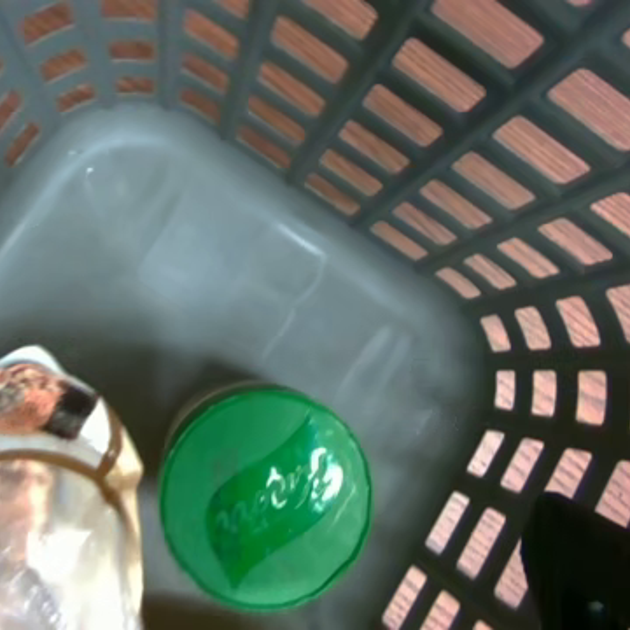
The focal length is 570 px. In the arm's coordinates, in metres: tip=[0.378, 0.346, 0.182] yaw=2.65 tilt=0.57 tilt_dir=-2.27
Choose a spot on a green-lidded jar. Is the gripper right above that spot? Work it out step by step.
Green-lidded jar: pixel (266, 487)
Spot straight below the gripper: (214, 454)
Error right in the picture ≈ 0.016 m
Error up in the picture ≈ -0.009 m
Picture right, in the arm's axes = (cos(yaw), sin(yaw)) = (cos(2.65), sin(2.65)) = (-0.882, 0.472)
Picture up, in the arm's axes = (-sin(yaw), cos(yaw)) = (-0.472, -0.882)
Move = error right × picture right + error up × picture up = 0.016 × (-0.882, 0.472) + (-0.009) × (-0.472, -0.882) = (-0.010, 0.015) m
Goal = tip + move = (0.378, 0.346) + (-0.010, 0.015) = (0.368, 0.361) m
Distance to move = √((-0.010)² + 0.015²) = 0.018 m
Lined up (within 0.02 m)? 0.018 < 0.02, so yes
